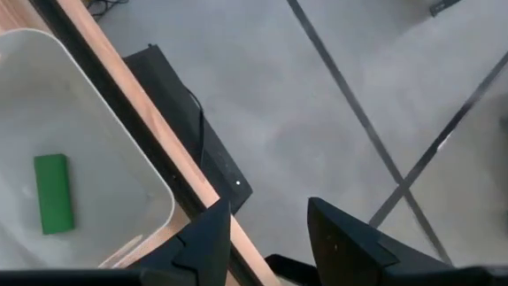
[INFO] the green block z-depth (centimetres): 27
